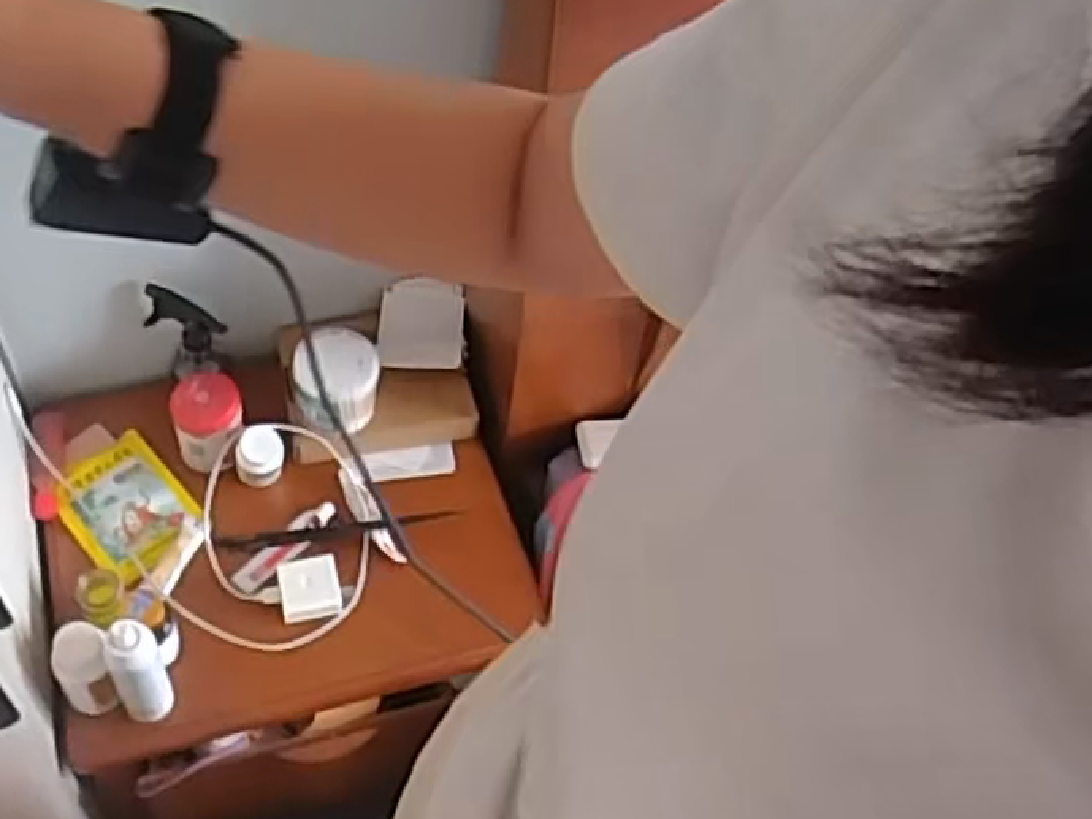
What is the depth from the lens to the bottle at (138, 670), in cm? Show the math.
Edge pixels: (120, 618), (158, 723)
Physical size parallel to the image plane ≈ 9.6 cm
Size in the image = √((158 − 120)² + (723 − 618)²) = 112 px
Focal length ≈ 1100 px
Depth = focal length × physical size ÷ size in the image = 1100 × 9.6 ÷ 112 = 94.3 cm
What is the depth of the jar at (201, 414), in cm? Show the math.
Edge pixels: (205, 367), (205, 474)
Physical size parallel to the image plane ≈ 11.0 cm
Size in the image = 474 − 367 = 107 px
Depth = focal length × physical size ÷ size in the image = 1100 × 11.0 ÷ 107 = 113.1 cm
